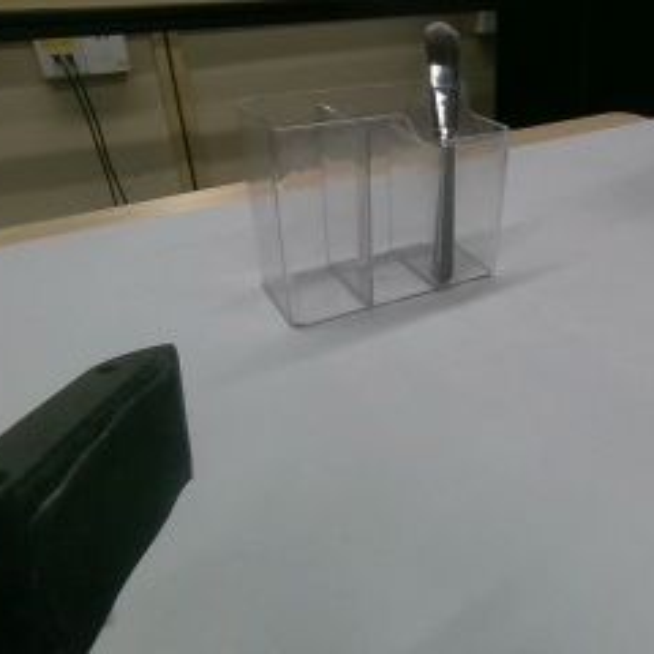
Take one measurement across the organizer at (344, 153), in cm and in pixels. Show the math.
Physical size ≈ 13.0 cm
Edges: (255, 214), (503, 180)
Size in pixels = √((503 − 255)² + (214 − 180)²) = 250 px
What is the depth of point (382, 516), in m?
0.205
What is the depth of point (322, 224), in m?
0.276
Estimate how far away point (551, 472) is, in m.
0.223
